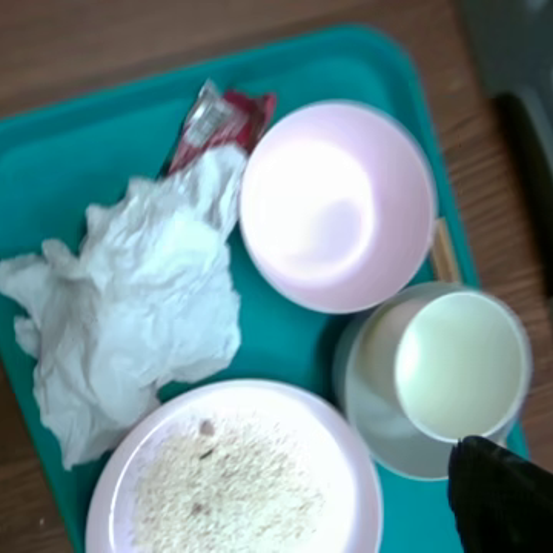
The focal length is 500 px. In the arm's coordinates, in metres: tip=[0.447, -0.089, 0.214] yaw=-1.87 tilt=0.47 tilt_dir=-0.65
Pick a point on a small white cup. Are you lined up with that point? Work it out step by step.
Small white cup: at (446, 360)
Going straight down, the gripper lands at: (153, 334)
Gap right in the image: about 0.169 m
Gap up in the image: about -0.015 m
Image right, in the arm's axes = (cos(yaw), sin(yaw)) = (cos(-1.87), sin(-1.87)) = (-0.295, -0.956)
Image up, in the arm's axes = (-sin(yaw), cos(yaw)) = (0.956, -0.295)
Move = gap right * image right + gap up * image up = 0.169 * (-0.295, -0.956) + (-0.015) * (0.956, -0.295) = (-0.064, -0.157) m
New position = tip + move = (0.447, -0.089) + (-0.064, -0.157) = (0.383, -0.246) m
Distance to move = sqrt((-0.064)^2 + (-0.157)^2) = 0.170 m
Lined up (within 0.02 m)? 0.170 >= 0.02, so no
